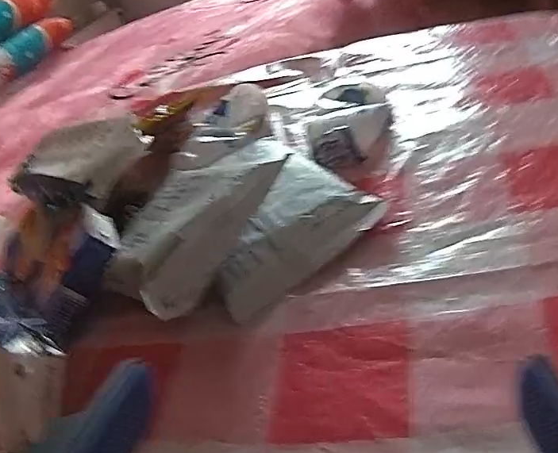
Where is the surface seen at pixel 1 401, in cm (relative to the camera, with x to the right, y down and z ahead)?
(-13.0, 7.9, 18.9)

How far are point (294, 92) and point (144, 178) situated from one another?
0.546 ft

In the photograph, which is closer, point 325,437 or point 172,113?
point 325,437

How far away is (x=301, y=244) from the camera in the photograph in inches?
9.49

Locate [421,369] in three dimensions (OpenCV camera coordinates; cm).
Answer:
(5.4, 5.5, 17.7)

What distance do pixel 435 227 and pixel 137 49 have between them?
1336 millimetres

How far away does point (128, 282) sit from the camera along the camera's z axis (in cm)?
25.3

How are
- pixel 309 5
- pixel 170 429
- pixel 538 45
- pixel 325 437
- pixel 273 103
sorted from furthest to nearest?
pixel 309 5, pixel 273 103, pixel 538 45, pixel 170 429, pixel 325 437

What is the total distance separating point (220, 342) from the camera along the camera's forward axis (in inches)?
8.99

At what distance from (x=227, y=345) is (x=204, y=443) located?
51 mm

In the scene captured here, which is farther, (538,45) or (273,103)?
(273,103)

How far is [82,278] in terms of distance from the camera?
0.26 metres

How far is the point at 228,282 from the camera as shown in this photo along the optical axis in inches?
9.18

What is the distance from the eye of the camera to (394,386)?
0.18 metres

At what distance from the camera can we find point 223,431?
7.43 inches

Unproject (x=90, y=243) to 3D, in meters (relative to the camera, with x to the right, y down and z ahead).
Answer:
(-0.104, 0.009, 0.256)

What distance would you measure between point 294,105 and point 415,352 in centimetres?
26.9

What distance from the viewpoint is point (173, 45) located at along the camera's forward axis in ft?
3.89

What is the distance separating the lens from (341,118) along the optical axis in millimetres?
307

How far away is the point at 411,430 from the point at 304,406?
0.147 feet

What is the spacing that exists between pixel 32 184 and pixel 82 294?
10.7 cm

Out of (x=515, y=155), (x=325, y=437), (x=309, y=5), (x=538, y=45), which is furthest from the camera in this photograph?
(x=309, y=5)

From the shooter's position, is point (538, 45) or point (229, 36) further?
point (229, 36)
